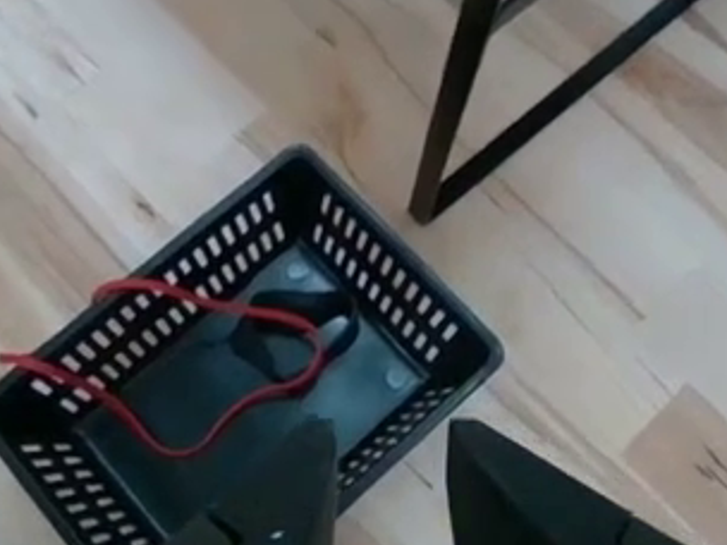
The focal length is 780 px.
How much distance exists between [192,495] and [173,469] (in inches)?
0.52

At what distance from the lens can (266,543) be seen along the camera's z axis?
0.067 m

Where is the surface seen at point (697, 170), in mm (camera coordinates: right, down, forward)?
(150, -45, 362)

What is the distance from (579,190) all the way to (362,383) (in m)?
0.132

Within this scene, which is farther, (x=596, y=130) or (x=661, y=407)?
(x=596, y=130)

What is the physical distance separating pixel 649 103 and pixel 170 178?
0.222 m

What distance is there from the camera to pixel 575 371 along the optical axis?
0.330 m

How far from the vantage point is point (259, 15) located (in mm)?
376

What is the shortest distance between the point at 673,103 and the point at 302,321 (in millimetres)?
202

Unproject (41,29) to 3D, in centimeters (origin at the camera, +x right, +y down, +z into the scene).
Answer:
(-15.4, -11.6, 36.8)

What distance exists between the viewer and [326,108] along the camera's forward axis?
36.3cm

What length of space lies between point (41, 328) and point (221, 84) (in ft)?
0.452

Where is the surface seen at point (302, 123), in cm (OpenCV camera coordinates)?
(-2.9, -6.8, 36.0)

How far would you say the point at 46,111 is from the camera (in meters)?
0.355

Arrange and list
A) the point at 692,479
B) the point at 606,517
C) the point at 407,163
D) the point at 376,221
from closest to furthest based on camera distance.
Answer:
the point at 606,517 < the point at 376,221 < the point at 692,479 < the point at 407,163

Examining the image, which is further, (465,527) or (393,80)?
(393,80)

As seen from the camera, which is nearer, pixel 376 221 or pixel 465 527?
pixel 465 527

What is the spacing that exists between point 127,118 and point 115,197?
0.129 ft

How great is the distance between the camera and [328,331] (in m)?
0.323

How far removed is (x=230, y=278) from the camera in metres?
0.317

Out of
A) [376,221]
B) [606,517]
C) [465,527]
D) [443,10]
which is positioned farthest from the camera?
[443,10]

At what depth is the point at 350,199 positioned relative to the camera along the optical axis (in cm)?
29.0

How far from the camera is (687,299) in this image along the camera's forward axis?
342 millimetres
